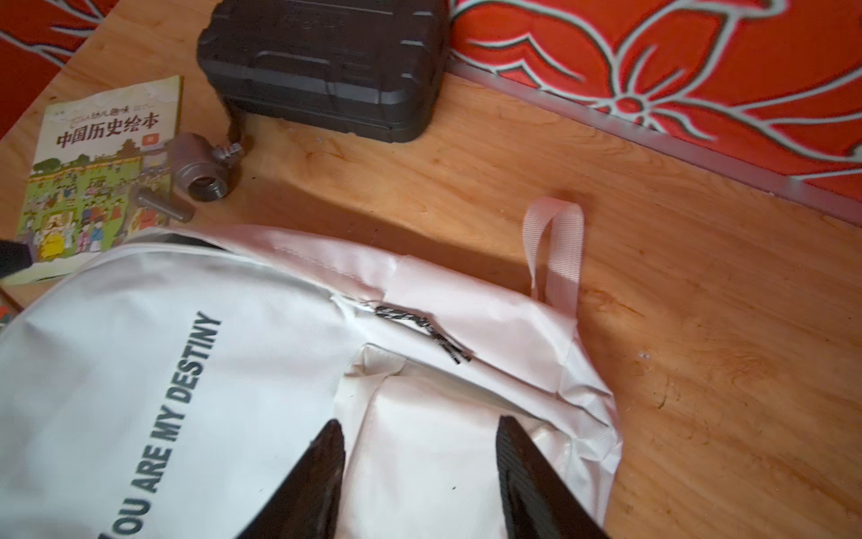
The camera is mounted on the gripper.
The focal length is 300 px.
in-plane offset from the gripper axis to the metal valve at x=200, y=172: left: 9 inches, up: 1 inch
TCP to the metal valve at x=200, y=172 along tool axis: 10 inches
